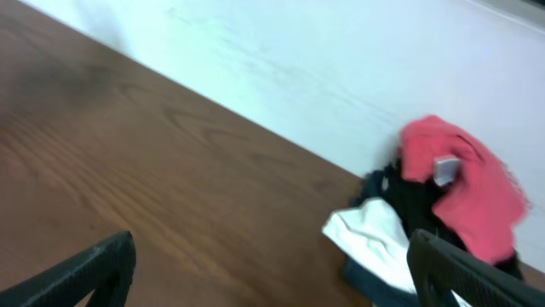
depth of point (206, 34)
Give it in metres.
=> 0.557 metres
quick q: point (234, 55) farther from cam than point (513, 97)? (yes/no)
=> yes
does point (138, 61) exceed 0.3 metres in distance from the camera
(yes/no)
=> yes
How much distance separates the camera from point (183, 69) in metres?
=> 0.624 metres
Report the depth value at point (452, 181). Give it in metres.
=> 0.372 metres
